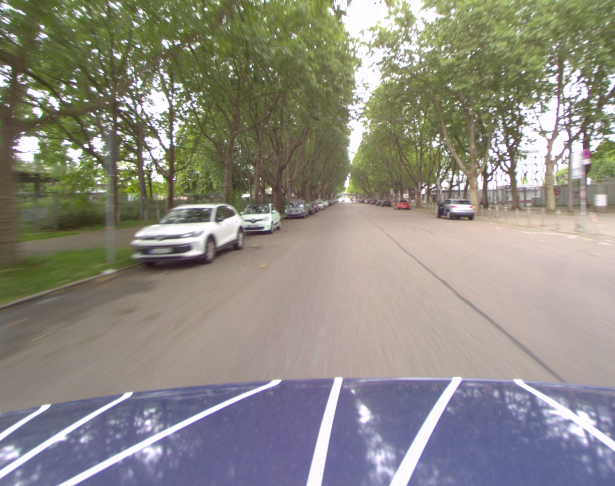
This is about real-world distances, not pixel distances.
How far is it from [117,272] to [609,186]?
5254 cm

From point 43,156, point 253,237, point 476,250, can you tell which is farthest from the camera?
point 43,156

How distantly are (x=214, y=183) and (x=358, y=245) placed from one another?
60.3 m

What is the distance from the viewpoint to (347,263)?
9355mm

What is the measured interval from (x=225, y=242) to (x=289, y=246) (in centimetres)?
300

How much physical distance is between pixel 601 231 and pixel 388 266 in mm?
14017

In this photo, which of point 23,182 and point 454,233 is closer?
point 454,233

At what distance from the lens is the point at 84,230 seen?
20356 millimetres

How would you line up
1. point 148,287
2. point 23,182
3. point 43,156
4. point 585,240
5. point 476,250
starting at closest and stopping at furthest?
1. point 148,287
2. point 476,250
3. point 585,240
4. point 43,156
5. point 23,182

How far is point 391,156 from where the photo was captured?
68729 mm

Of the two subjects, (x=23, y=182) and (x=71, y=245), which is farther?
(x=23, y=182)

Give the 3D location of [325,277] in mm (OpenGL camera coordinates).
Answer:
(437, -719, -7780)

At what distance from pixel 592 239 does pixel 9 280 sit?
18885 millimetres

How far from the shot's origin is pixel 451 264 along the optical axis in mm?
8627

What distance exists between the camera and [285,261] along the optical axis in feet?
33.0

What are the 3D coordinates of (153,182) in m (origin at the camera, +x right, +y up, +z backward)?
(-17.95, 7.34, -42.73)

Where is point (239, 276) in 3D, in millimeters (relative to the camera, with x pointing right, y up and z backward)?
(-1519, -737, -8486)

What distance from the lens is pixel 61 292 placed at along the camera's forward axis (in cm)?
781

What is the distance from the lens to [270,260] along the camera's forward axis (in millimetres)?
10275

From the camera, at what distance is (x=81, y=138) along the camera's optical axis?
2399cm

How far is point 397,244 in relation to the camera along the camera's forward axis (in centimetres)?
1252

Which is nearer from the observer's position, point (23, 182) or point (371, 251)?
point (371, 251)

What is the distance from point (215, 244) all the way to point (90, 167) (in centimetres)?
3263
